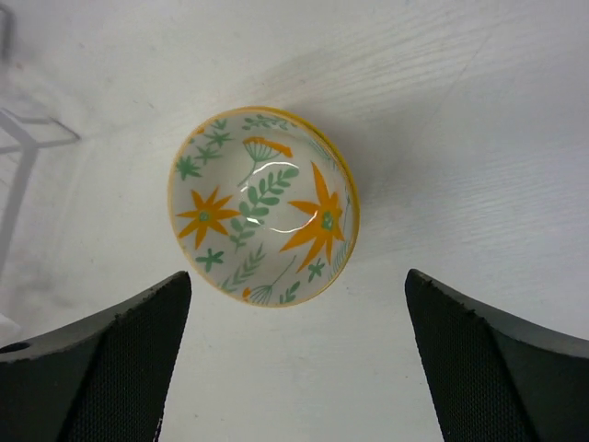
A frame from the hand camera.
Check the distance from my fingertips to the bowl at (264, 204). 113 millimetres
